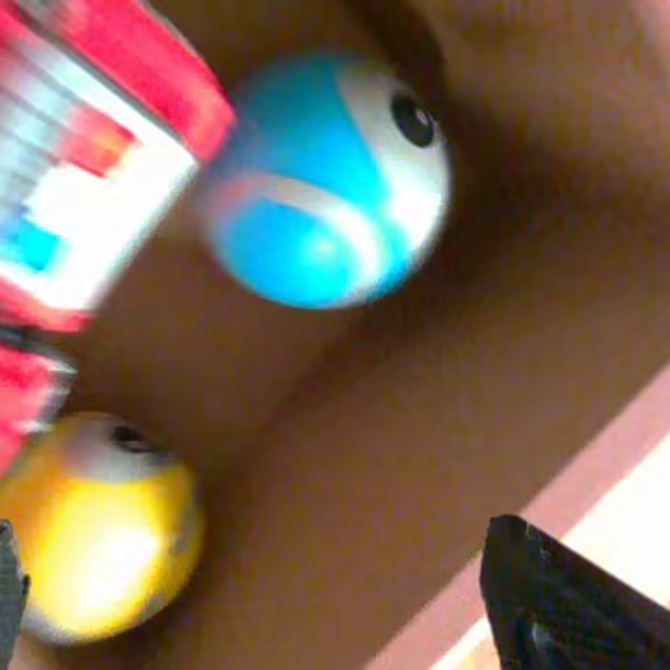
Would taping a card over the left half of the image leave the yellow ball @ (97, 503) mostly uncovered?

no

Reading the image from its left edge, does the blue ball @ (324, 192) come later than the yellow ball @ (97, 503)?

yes

